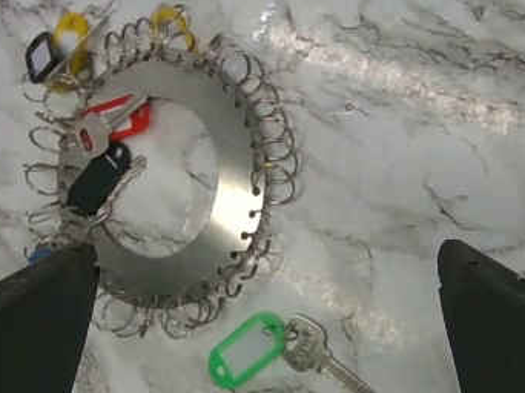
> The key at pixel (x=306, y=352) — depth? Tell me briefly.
Looking through the camera, the key at pixel (x=306, y=352) is about 28.4 cm away.
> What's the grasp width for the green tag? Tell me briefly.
To grasp the green tag, the gripper must open about 2.2 cm.
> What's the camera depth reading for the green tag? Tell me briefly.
The distance from the camera to the green tag is 29.5 cm.
